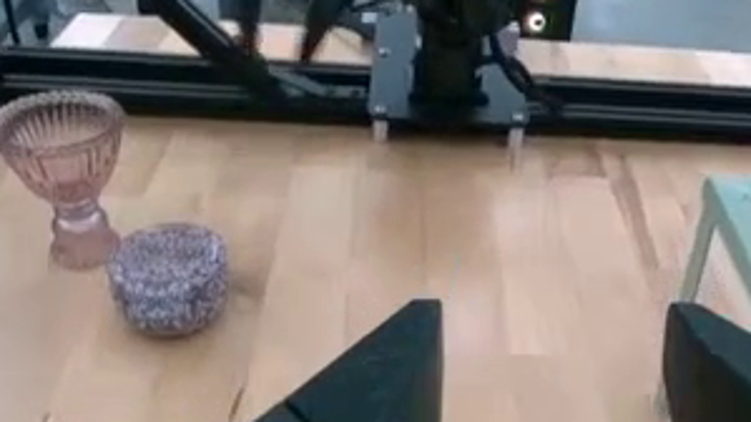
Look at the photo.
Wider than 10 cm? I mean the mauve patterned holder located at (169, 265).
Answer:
no
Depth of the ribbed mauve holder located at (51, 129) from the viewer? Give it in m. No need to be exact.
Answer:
Somewhere near 0.46 m.
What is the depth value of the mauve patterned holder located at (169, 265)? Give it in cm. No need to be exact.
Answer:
It's about 43 cm away.
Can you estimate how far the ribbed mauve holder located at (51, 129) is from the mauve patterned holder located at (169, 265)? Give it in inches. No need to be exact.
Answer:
About 4 in apart.
